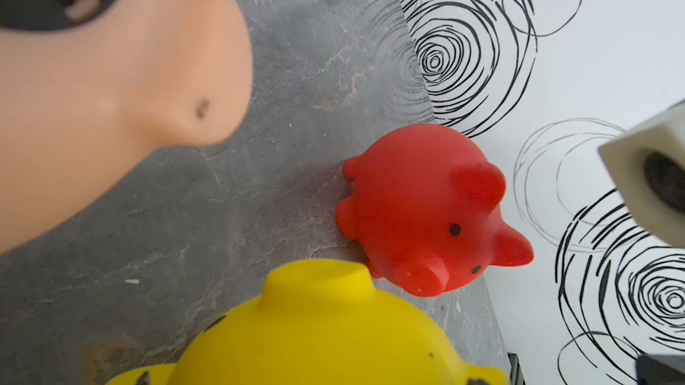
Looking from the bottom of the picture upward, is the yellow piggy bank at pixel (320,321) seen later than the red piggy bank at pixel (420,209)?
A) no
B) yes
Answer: A) no
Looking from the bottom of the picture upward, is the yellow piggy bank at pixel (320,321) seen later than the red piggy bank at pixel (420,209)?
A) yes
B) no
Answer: B) no
